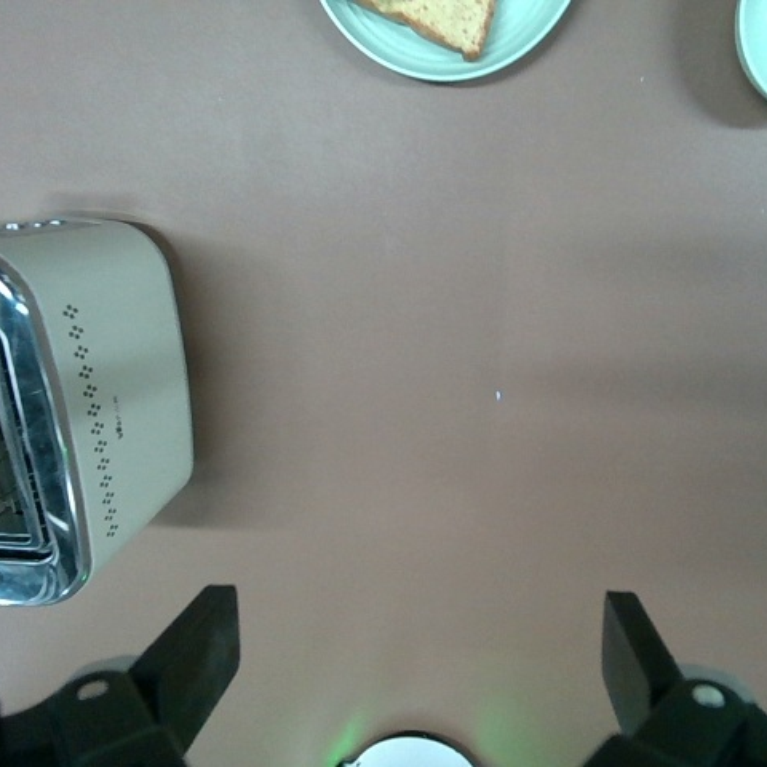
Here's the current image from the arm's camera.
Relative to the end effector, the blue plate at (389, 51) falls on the left.
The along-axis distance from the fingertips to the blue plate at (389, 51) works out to thirty-one centimetres.
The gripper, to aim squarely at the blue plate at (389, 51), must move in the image up.
